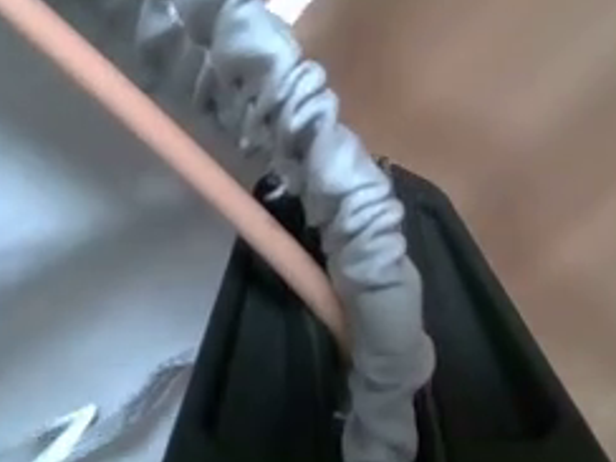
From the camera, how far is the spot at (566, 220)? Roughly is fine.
About 50 cm from the camera.

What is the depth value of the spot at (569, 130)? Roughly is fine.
The camera is 48 cm from the spot at (569, 130).

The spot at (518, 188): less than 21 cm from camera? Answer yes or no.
no

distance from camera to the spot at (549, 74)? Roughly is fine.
I'd estimate 47 cm.

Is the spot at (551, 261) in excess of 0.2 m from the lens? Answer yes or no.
yes

